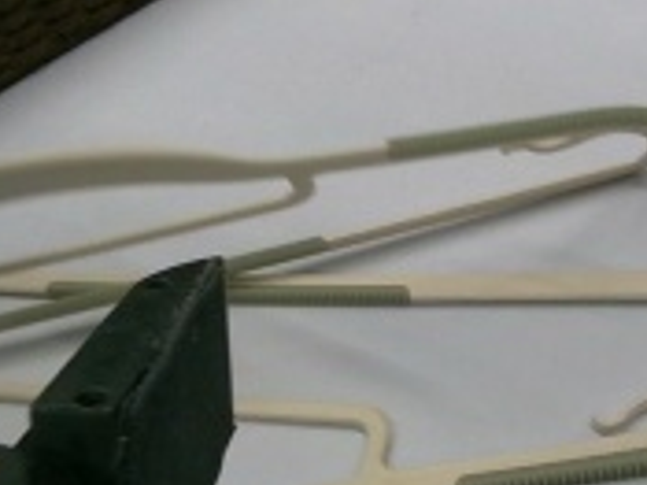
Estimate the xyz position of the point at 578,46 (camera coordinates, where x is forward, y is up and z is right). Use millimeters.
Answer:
(378, 94, 123)

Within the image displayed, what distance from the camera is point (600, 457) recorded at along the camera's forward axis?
20.9 centimetres

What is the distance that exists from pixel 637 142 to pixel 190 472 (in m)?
0.272

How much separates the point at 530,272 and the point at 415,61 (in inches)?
6.58

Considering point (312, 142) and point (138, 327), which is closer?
point (138, 327)

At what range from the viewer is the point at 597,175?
0.986 feet

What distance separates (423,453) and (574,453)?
0.043 m

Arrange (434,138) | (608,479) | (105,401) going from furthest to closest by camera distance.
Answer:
(434,138) → (608,479) → (105,401)

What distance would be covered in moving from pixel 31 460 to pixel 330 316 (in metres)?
0.207

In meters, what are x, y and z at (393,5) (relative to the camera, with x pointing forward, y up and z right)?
(0.458, 0.134, 0.041)

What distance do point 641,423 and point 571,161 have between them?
12.7 cm

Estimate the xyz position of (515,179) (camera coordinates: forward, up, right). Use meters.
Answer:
(0.314, 0.025, 0.077)

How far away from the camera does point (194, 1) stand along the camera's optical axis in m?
0.524

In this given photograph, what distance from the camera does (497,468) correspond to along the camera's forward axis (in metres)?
0.215

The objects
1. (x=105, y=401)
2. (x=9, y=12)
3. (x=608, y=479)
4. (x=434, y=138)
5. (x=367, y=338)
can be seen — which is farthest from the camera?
(x=9, y=12)

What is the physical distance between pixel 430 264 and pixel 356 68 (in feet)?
0.513

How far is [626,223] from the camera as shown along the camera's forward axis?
28.0 cm

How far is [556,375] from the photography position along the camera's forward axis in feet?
0.779

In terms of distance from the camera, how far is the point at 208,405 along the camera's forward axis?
0.098 m

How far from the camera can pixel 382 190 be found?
0.329m

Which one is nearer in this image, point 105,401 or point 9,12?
point 105,401

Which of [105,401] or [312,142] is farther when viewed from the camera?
[312,142]

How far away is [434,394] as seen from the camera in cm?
24.4
